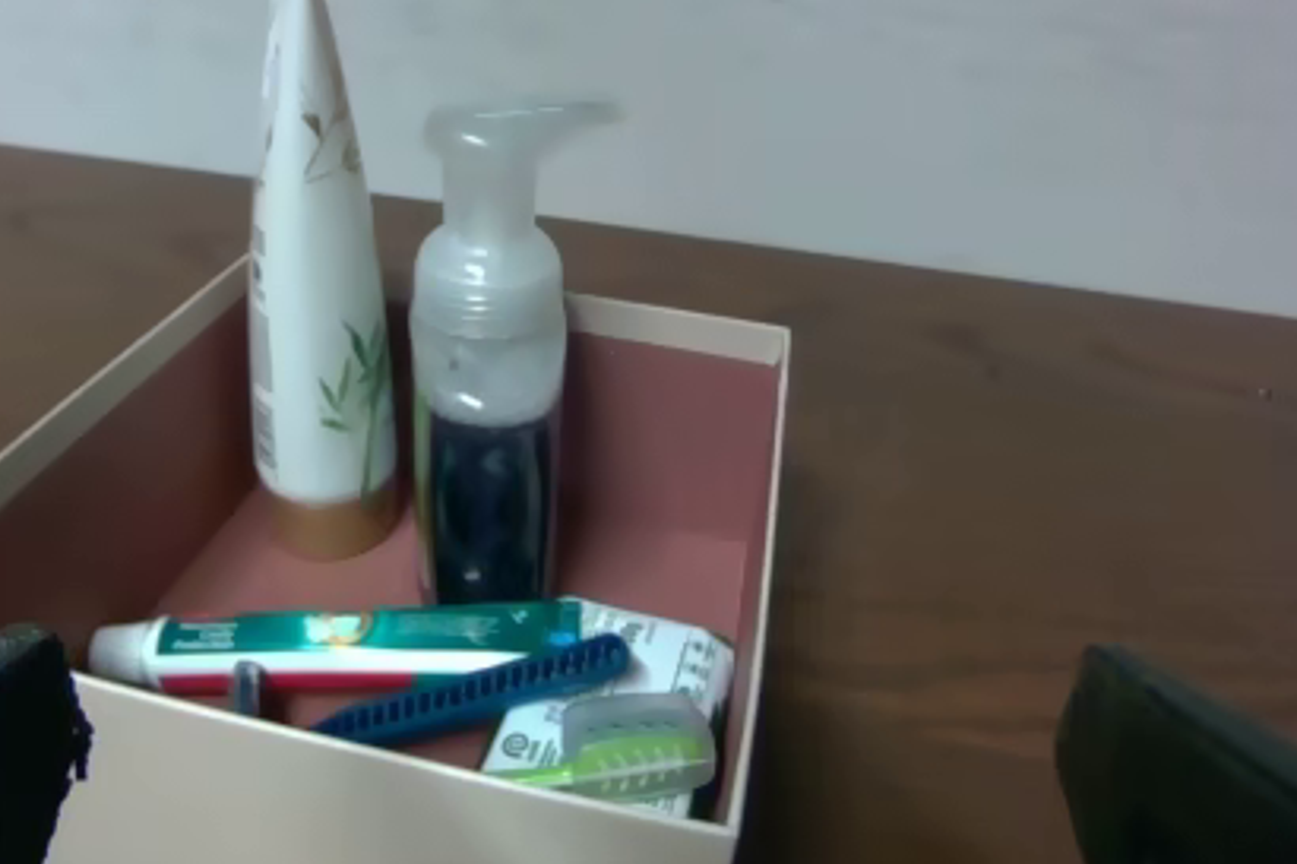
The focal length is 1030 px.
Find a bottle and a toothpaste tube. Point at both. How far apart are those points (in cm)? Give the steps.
Bottle: at (488, 337), depth ≈ 27.0 cm
Toothpaste tube: at (397, 647), depth ≈ 27.6 cm
Gap across the image ≈ 8.7 cm
Depth gap = 27.6 − 27.0 = 0.6 cm
Straight-line distance = √(gap across the image² + depth gap²) = √(8.7² + 0.6²) = 8.7 cm
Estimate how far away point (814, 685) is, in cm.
31.9
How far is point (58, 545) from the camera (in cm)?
27.5
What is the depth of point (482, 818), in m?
0.172
